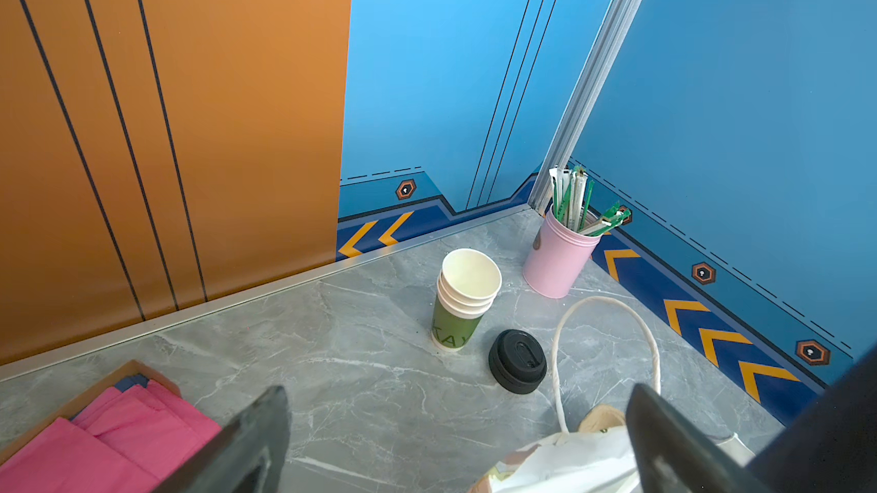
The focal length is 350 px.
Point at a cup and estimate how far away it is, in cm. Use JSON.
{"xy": [470, 280], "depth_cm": 49.5}
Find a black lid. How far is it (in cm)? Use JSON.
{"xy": [518, 363], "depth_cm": 52.2}
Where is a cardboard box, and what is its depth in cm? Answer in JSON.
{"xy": [131, 368], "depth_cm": 37.8}
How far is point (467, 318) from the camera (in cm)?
49.1
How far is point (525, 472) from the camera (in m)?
0.203
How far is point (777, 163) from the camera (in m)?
0.613
